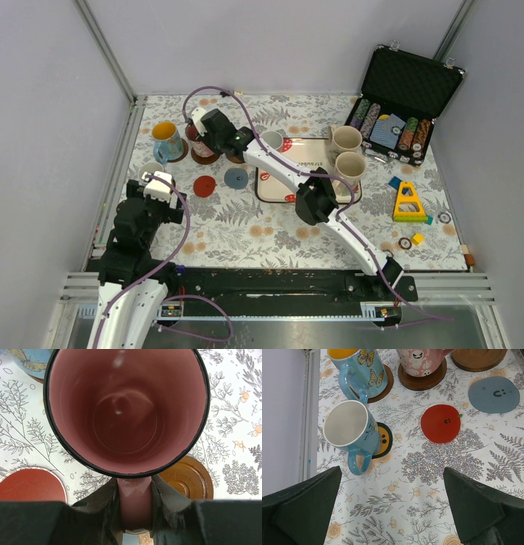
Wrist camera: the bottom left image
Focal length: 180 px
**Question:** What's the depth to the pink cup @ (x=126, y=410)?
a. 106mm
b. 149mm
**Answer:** b

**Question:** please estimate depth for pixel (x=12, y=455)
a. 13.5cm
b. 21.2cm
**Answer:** b

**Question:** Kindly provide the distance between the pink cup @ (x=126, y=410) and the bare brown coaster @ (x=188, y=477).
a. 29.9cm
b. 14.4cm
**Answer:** b

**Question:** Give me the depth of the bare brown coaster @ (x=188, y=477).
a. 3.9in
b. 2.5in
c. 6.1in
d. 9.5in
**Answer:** d

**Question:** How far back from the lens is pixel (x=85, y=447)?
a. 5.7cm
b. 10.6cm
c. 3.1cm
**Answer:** b

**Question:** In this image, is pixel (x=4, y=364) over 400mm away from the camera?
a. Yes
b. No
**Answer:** b

